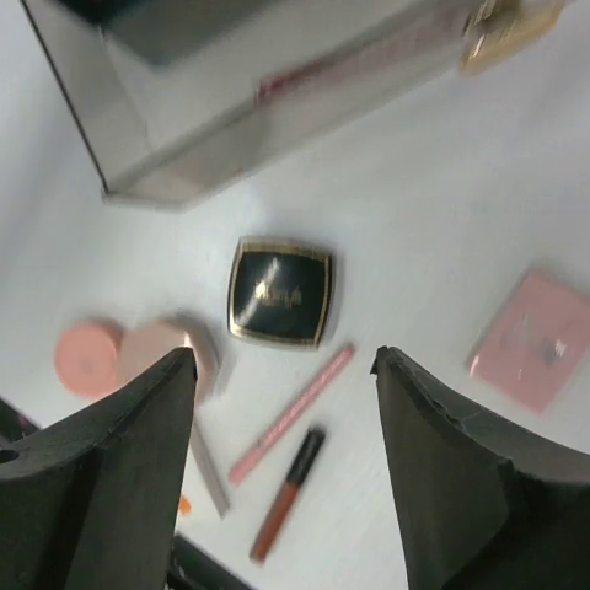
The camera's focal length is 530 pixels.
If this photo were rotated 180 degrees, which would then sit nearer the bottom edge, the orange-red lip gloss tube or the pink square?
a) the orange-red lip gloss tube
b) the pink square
b
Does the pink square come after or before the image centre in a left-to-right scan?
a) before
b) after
b
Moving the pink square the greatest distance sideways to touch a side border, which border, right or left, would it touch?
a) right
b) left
b
